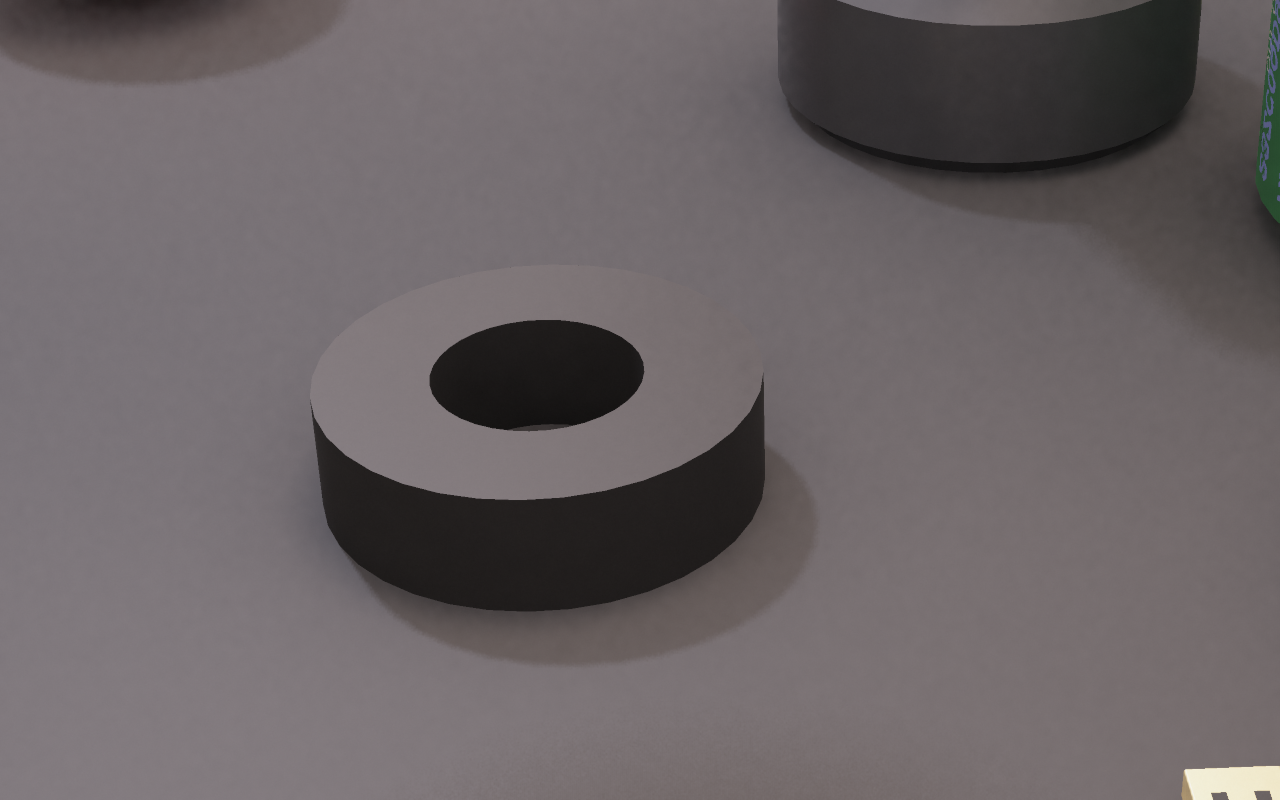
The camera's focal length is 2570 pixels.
At what distance from the camera does the spot at pixel (584, 118) appear? 50.0cm
How much greater is the camera distance to the spot at pixel (1212, 0) than to the spot at pixel (652, 725)? 19.7cm
which is nearer, the spot at pixel (513, 355) or the spot at pixel (1086, 90) the spot at pixel (513, 355)
